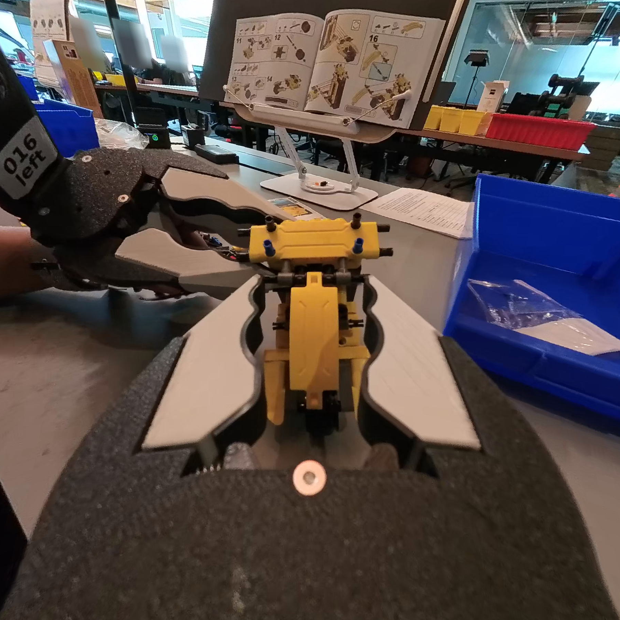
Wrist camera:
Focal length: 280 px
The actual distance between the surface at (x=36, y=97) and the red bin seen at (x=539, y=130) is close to 215 cm.
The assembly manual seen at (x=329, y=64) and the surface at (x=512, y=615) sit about 55 cm from each other.
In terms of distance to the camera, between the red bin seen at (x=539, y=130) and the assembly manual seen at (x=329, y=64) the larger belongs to the red bin.
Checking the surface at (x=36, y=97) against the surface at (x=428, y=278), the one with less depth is the surface at (x=428, y=278).
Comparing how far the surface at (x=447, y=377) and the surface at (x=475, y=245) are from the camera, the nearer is the surface at (x=447, y=377).
